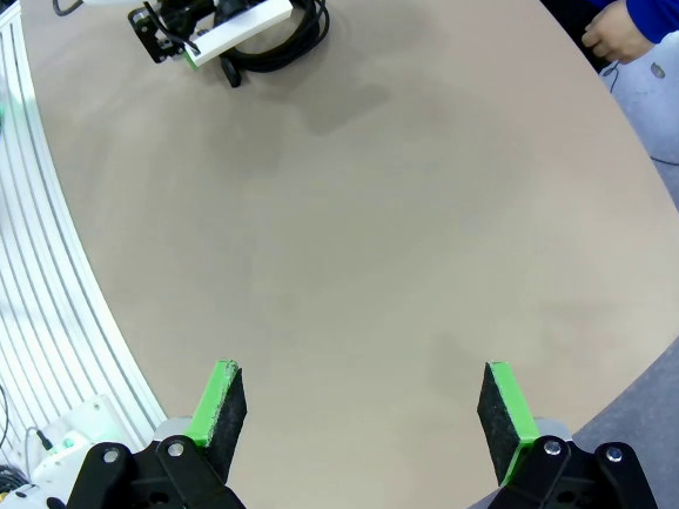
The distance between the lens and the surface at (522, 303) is 15.2 inches.
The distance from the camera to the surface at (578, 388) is 14.8 inches.
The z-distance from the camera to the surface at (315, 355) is 15.0 inches.
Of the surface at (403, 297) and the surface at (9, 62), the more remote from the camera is the surface at (9, 62).
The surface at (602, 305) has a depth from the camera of 15.1 inches.
